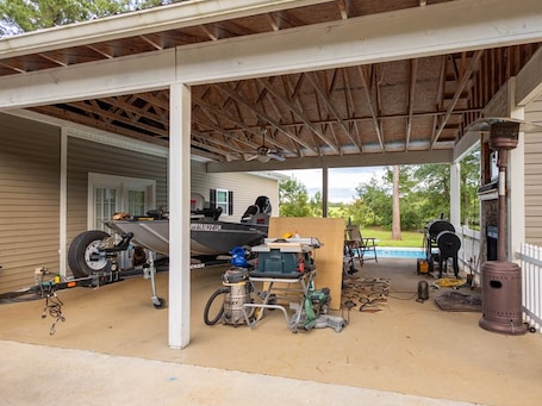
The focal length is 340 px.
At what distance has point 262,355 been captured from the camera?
3.21 meters

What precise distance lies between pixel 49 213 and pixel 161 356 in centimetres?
467

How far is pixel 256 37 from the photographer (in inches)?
126

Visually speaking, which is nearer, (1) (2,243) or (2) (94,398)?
(2) (94,398)

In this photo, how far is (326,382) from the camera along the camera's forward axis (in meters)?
2.63

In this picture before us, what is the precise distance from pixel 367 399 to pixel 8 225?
6.24m

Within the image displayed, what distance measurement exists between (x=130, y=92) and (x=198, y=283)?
13.2ft

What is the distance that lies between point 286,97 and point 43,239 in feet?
16.7

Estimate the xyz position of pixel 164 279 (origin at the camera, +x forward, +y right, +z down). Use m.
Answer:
(7.13, -2.15, 1.57)

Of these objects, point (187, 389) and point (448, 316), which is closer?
point (187, 389)

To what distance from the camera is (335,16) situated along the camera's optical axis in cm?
297

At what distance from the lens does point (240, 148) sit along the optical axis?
32.2 feet

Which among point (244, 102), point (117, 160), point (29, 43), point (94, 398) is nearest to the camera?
point (94, 398)

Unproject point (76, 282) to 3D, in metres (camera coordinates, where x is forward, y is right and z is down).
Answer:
(4.85, -2.64, 1.09)

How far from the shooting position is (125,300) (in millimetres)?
5487

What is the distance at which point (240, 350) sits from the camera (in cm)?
334

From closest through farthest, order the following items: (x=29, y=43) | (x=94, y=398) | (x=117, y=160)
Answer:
1. (x=94, y=398)
2. (x=29, y=43)
3. (x=117, y=160)

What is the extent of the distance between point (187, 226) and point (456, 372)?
9.17 ft

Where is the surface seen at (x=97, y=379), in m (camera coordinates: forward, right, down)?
(2.87, -1.41, 1.44)

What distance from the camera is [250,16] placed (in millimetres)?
2950

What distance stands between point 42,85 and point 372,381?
183 inches

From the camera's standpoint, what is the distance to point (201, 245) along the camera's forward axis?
5.73 meters
